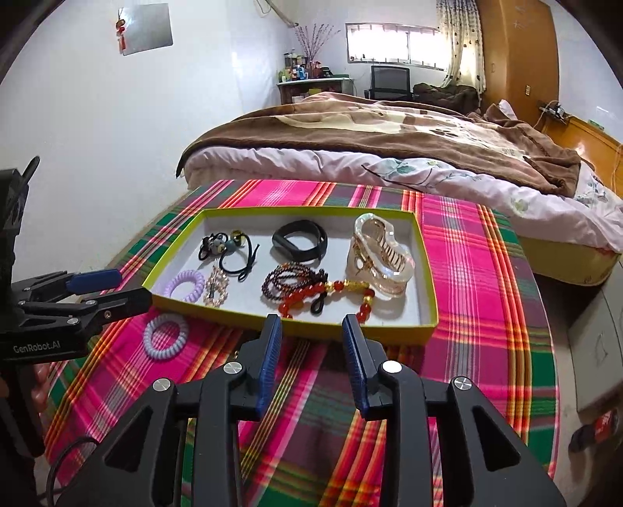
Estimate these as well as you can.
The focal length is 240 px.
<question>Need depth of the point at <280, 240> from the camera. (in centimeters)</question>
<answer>Roughly 25.8 centimeters from the viewpoint.</answer>
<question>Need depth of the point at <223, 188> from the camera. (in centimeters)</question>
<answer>Roughly 43.1 centimeters from the viewpoint.</answer>
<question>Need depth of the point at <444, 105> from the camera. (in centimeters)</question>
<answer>Roughly 160.3 centimeters from the viewpoint.</answer>
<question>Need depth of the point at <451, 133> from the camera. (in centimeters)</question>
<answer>Roughly 84.8 centimeters from the viewpoint.</answer>
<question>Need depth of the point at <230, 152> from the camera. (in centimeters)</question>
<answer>Roughly 71.2 centimeters from the viewpoint.</answer>
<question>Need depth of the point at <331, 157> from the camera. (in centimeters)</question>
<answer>Roughly 63.4 centimeters from the viewpoint.</answer>
